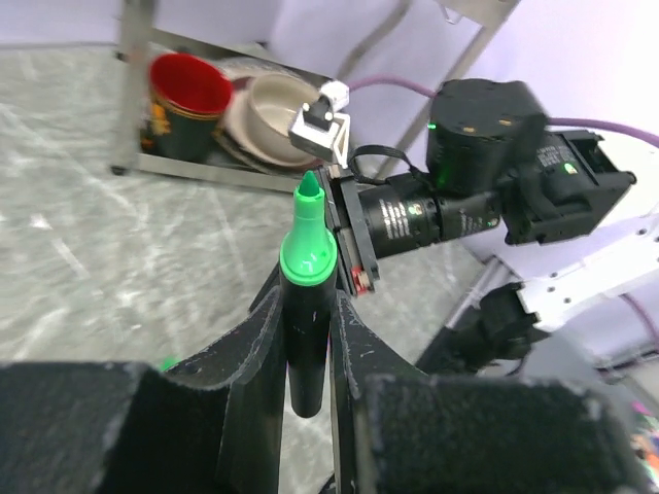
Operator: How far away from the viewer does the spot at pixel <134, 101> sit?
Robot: about 17.9 inches
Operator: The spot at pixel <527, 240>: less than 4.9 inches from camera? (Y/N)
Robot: N
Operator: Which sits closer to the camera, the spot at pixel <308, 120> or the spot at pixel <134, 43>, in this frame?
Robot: the spot at pixel <308, 120>
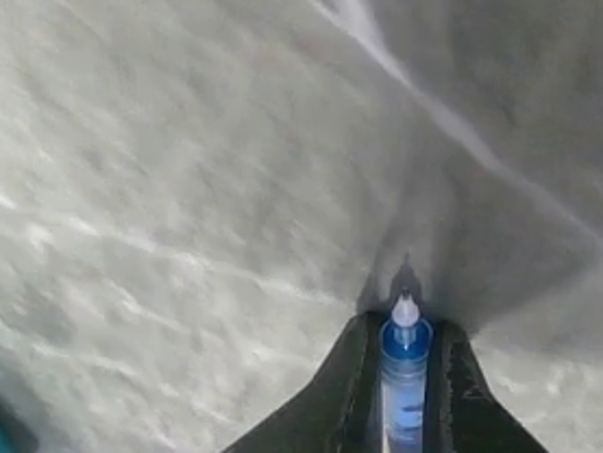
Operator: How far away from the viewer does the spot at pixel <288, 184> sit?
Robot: about 5.0 inches
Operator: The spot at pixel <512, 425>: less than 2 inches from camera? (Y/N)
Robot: N
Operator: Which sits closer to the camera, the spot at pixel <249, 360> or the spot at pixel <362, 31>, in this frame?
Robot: the spot at pixel <362, 31>
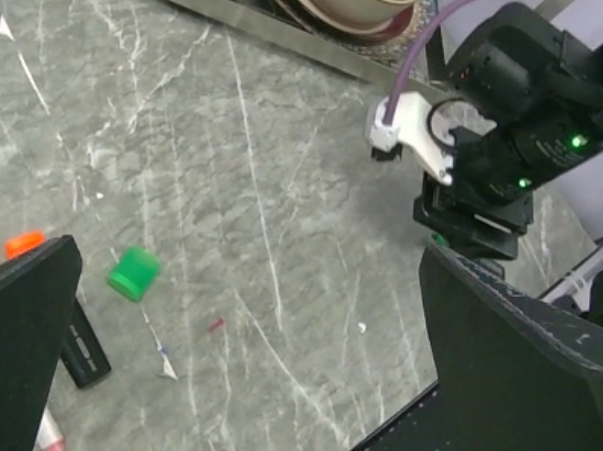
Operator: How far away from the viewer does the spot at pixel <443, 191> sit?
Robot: about 18.7 inches
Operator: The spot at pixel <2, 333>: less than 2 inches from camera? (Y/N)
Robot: N
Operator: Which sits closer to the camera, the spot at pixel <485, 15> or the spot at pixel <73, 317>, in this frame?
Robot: the spot at pixel <73, 317>
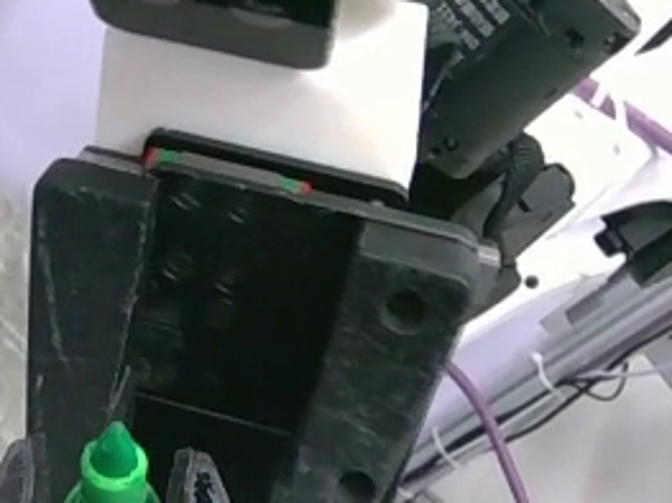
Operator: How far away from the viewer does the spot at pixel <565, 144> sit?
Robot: about 14.4 inches
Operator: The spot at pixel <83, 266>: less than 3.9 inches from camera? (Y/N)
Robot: N
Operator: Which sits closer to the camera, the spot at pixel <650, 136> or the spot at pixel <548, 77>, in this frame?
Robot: the spot at pixel <548, 77>
